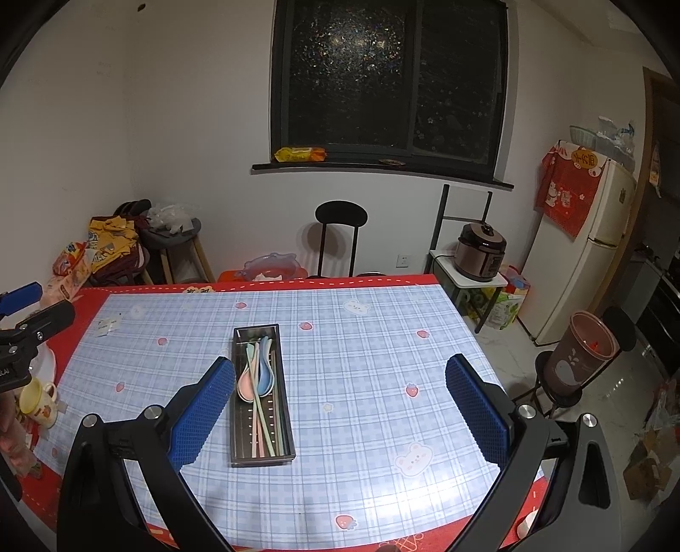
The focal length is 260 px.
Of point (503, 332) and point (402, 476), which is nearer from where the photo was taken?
point (402, 476)

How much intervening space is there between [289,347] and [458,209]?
1.367 meters

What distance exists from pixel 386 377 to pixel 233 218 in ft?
3.858

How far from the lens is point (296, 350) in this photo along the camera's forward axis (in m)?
0.523

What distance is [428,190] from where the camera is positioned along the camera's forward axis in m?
1.353

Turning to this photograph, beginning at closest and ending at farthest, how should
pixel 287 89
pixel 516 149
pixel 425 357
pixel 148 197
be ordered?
pixel 425 357 → pixel 287 89 → pixel 148 197 → pixel 516 149

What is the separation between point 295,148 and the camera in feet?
3.828

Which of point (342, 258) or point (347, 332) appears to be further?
point (342, 258)

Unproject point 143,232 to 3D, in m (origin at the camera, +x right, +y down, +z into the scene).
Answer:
(-0.884, -0.228, 0.920)

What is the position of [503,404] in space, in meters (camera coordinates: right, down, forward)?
(0.055, 0.041, 0.068)

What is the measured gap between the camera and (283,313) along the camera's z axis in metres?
0.612

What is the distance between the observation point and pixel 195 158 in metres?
1.075

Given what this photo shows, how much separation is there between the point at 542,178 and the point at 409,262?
1207mm

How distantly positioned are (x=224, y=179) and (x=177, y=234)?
1.214 ft

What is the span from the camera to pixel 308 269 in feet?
5.104

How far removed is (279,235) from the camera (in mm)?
1398

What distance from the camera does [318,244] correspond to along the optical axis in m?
1.469
